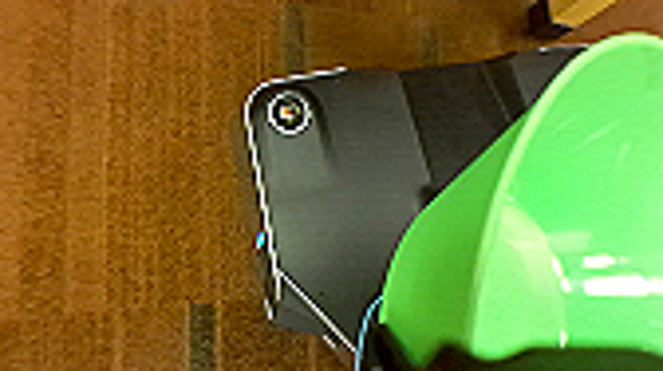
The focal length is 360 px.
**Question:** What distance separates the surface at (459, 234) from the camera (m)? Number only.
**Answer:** 0.114

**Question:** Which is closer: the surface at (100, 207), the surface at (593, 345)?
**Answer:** surface at (593, 345)

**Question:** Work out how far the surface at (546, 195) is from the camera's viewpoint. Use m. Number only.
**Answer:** 0.163

